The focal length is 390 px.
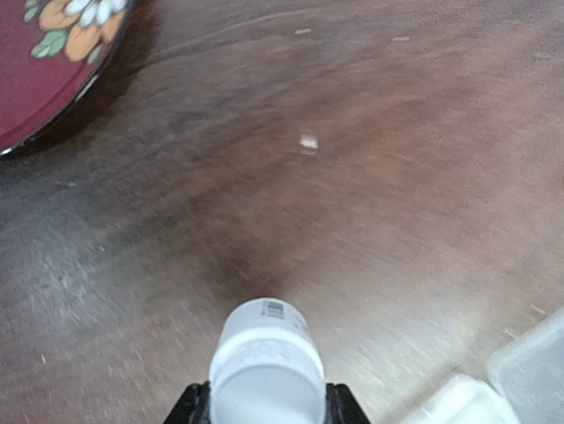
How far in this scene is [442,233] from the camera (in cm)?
17.6

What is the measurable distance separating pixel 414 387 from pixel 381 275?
0.208 feet

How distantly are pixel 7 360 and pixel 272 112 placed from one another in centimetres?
17.8

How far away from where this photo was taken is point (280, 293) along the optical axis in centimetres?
16.7

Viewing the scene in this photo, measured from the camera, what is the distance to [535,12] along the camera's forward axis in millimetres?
185

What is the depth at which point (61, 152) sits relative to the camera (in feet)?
0.51

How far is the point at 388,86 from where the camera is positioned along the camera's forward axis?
17.2 cm

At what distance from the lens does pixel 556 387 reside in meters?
0.19

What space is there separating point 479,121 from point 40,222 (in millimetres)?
219

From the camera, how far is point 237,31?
16.4 cm

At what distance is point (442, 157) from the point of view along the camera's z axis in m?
0.18

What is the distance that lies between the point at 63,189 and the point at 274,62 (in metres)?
0.11

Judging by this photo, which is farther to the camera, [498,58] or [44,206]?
[498,58]

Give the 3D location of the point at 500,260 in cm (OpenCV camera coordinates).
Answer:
(11.4, 2.6, 18.0)

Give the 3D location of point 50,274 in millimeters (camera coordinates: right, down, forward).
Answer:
(-106, 29, 154)

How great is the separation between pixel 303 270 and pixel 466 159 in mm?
98

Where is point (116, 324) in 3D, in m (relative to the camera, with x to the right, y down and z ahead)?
(-0.074, 0.051, 0.158)

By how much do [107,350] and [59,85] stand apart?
0.12m

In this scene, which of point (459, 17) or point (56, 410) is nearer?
point (56, 410)

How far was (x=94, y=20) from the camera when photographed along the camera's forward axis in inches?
5.72
